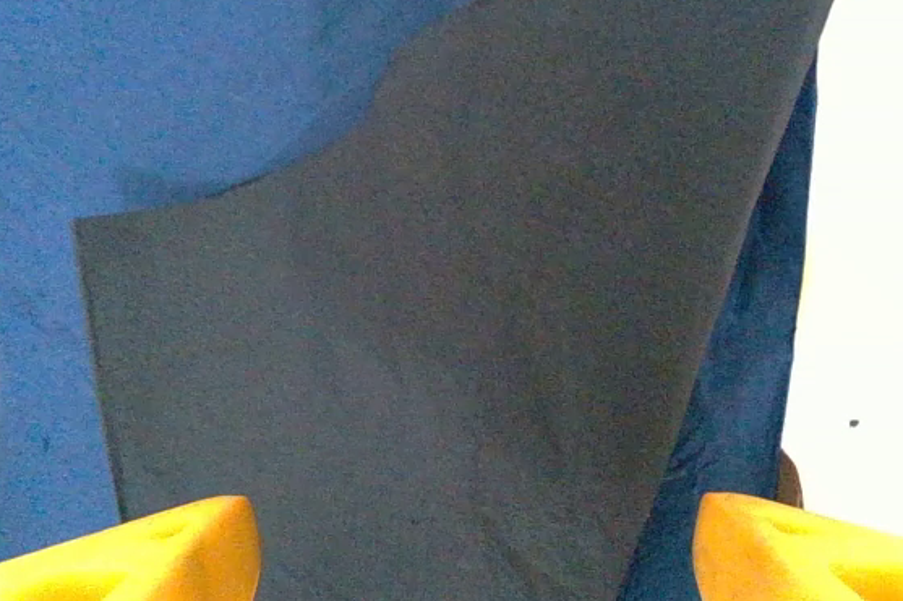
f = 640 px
How far away is the dark grey sheet at (446, 352) from the hand's fingertips (cm)? Just the number. 5.0
